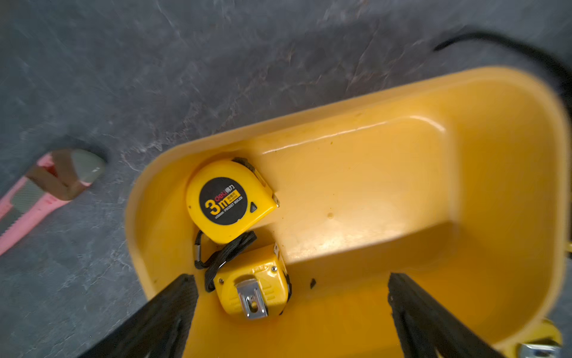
gripper has to go left to reach the tape measure located at <231, 198>?
Options: Yes | No
Answer: Yes
Along the gripper's forward direction, how far do the fingertips have left to the tape measure located at <231, 198>?
Options: 0.034 m | 0.060 m
Answer: 0.060 m
